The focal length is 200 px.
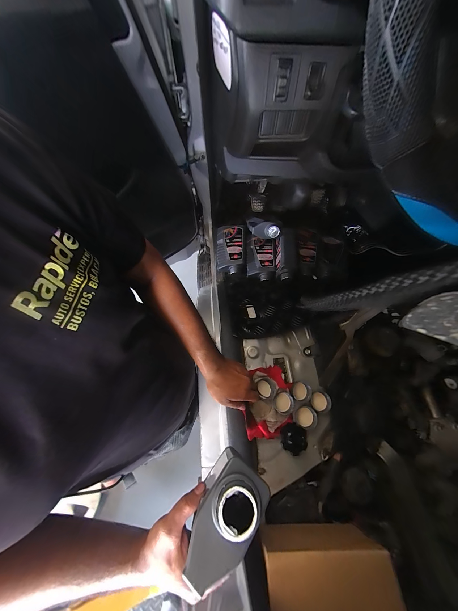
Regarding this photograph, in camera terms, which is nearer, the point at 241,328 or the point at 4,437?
the point at 4,437

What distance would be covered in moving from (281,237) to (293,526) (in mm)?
804

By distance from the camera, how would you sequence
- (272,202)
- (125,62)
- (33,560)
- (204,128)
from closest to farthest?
(33,560), (125,62), (204,128), (272,202)

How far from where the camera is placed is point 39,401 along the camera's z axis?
0.18 m

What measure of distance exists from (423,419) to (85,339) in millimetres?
765

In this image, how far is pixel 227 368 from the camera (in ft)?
1.44

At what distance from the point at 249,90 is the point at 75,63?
1.129 feet

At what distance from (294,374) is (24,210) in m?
0.58

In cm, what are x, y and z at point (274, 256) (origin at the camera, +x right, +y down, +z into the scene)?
(18.1, -19.9, 81.9)

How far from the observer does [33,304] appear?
0.551 ft

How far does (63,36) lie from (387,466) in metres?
1.13

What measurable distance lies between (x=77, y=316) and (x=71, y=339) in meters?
0.02

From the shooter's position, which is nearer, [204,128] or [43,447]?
[43,447]

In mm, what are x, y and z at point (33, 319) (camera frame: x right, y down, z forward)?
(-162, 11, 169)

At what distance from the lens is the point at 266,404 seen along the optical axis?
499 millimetres

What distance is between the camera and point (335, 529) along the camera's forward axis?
414 mm

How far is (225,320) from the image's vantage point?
597mm

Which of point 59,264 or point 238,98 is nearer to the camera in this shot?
point 59,264

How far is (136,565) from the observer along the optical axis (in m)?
0.26

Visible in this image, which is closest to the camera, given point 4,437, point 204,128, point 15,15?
point 4,437

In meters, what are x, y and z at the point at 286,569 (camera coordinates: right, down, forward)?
(0.091, 0.416, 0.320)

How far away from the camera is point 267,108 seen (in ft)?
1.03

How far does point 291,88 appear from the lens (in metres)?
0.30
